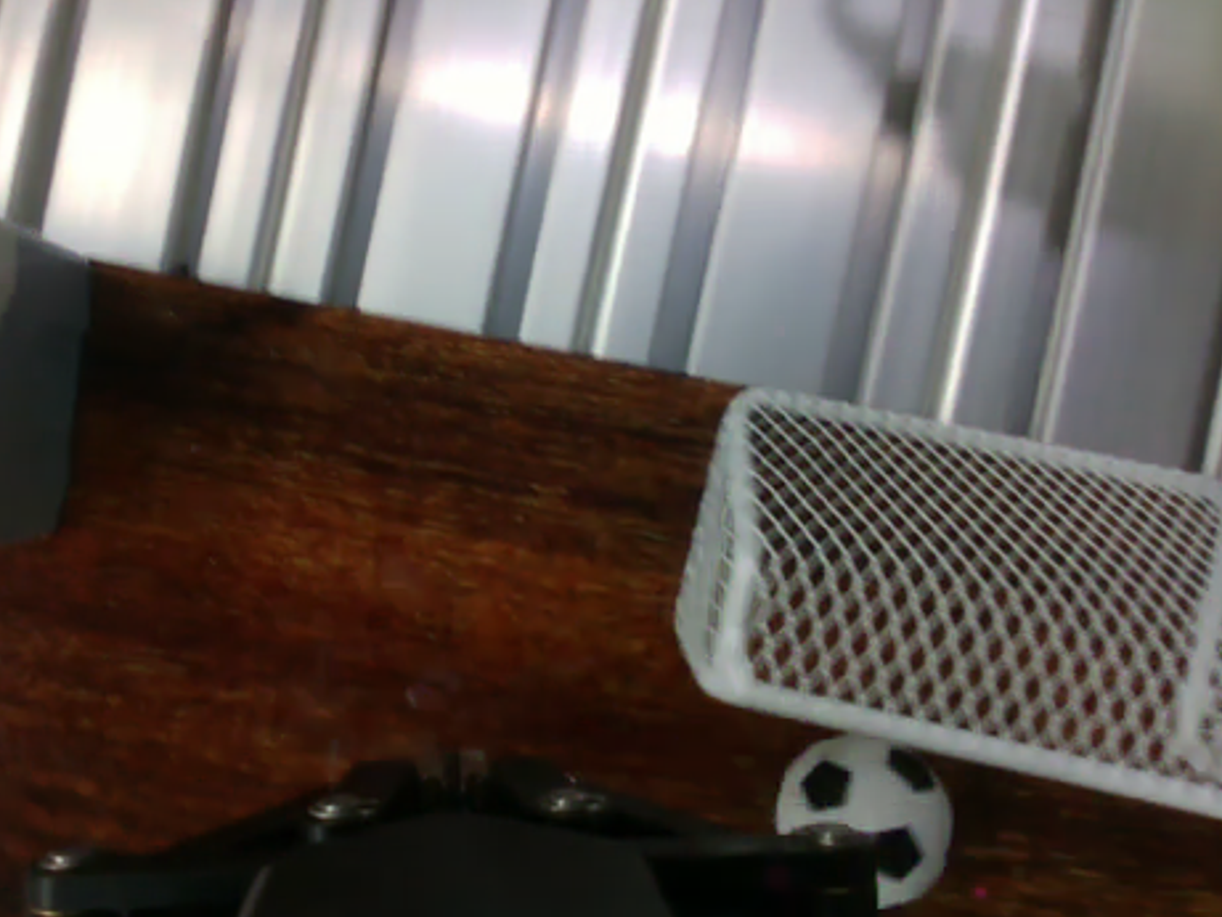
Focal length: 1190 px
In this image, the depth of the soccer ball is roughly 27 cm.
